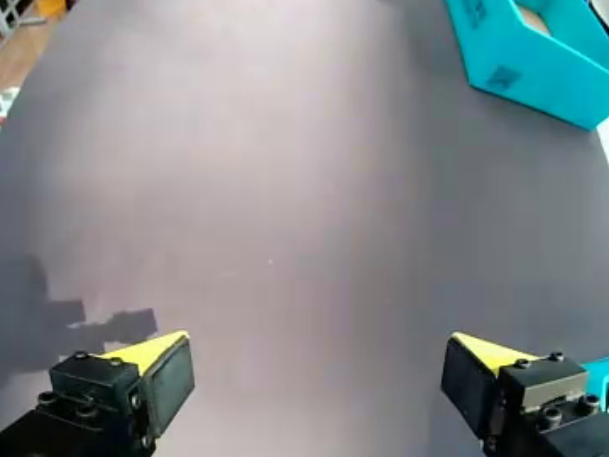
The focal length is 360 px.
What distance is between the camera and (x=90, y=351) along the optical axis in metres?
0.277

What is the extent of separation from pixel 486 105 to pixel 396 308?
1.101ft

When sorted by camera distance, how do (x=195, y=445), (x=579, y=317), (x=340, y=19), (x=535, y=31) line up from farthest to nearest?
(x=340, y=19), (x=579, y=317), (x=535, y=31), (x=195, y=445)

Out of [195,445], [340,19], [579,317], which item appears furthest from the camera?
[340,19]

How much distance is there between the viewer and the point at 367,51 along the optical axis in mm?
448

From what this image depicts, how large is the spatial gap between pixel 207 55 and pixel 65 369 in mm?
428

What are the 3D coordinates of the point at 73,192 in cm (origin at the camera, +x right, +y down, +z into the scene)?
(-24.7, -3.5, 32.1)

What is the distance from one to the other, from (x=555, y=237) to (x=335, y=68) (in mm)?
378

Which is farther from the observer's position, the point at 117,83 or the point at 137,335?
the point at 117,83

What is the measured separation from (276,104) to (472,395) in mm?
372

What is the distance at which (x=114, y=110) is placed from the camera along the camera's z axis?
35.9cm

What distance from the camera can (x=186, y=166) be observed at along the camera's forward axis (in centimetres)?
35.1

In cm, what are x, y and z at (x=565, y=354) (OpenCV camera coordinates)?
(33.3, 16.9, 34.8)

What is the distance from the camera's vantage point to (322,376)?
307 millimetres

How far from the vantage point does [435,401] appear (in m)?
0.312

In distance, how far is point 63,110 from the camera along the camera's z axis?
348 millimetres

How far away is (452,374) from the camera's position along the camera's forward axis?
0.101 meters

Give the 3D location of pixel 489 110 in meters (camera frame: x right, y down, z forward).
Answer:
(0.271, -0.171, 0.452)

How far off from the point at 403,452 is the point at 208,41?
53.1 cm

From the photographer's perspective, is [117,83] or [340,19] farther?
[340,19]

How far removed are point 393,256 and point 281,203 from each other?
125mm

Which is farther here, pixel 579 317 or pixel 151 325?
pixel 579 317

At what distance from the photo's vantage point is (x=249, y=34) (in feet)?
1.398
